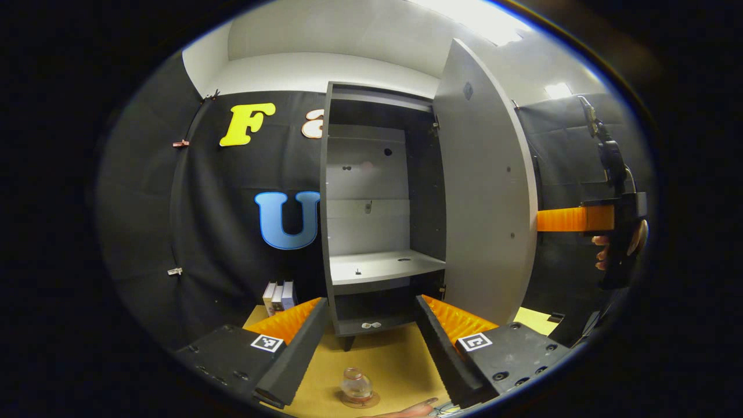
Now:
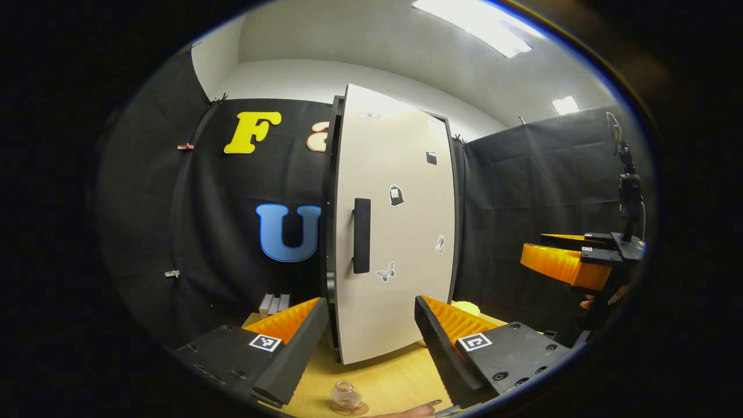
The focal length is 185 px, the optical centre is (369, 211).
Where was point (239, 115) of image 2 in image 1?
[233, 108]
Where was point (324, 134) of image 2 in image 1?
[319, 122]
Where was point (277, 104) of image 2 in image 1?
[270, 95]
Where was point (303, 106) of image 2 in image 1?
[297, 96]
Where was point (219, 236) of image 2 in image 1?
[220, 229]
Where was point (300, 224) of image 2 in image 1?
[299, 211]
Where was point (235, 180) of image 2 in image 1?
[232, 172]
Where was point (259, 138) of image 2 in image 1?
[254, 129]
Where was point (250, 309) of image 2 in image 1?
[254, 300]
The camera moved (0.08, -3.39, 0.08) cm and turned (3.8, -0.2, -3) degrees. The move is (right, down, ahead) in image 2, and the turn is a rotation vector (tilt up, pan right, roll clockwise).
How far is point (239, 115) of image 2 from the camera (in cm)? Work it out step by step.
In image 1: (233, 108)
Lens distortion: too large to triangulate
Estimated depth ≈ 74.8 cm
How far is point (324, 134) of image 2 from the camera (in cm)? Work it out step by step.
In image 1: (319, 122)
Lens distortion: too large to triangulate
Estimated depth ≈ 95.9 cm
